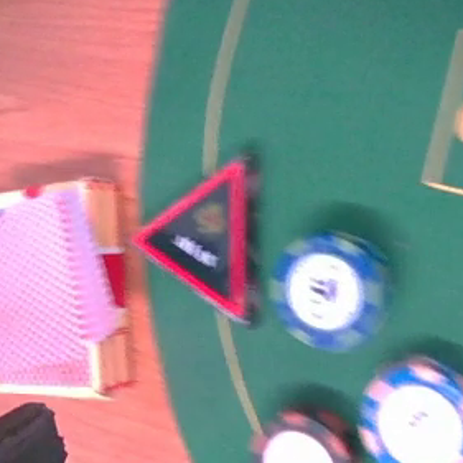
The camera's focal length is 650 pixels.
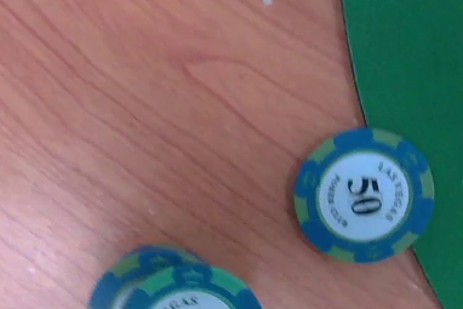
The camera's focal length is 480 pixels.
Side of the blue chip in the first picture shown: right.
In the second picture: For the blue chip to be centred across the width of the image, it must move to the left.
